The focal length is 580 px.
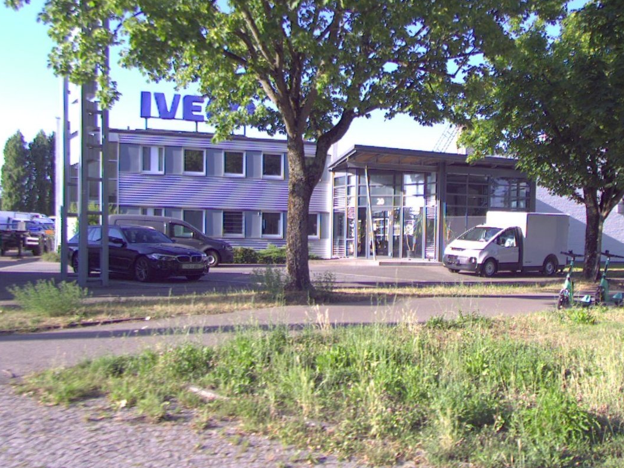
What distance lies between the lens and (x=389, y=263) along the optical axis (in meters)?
24.2

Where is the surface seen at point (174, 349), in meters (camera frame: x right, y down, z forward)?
(-1.44, 1.18, 6.23)

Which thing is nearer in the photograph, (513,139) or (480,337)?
(480,337)

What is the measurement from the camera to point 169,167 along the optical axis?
2830cm

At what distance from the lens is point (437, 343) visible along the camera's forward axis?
23.8ft

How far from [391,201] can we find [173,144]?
1071 cm

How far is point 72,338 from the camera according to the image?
7.33 meters

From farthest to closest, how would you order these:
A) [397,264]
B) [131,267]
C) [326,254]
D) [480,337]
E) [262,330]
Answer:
1. [326,254]
2. [397,264]
3. [131,267]
4. [480,337]
5. [262,330]

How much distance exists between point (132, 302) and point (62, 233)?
19.1ft

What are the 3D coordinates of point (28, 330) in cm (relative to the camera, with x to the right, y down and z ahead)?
(-365, 121, 774)

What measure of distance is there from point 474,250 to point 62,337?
16.1 m

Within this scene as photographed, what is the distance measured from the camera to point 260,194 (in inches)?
1148

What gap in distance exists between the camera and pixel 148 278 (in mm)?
15448

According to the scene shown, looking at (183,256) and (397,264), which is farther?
(397,264)

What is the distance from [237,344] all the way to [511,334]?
3.57 metres

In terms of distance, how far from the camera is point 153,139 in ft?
92.4

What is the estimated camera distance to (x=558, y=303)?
457 inches

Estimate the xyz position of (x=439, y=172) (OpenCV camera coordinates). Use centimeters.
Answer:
(568, -263, 2589)

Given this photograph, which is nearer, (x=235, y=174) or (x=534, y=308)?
(x=534, y=308)

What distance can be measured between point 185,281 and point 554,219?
49.4ft

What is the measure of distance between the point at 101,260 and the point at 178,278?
2411mm

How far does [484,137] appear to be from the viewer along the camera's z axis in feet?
64.4

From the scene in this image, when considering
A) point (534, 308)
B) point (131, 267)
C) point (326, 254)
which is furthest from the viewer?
point (326, 254)
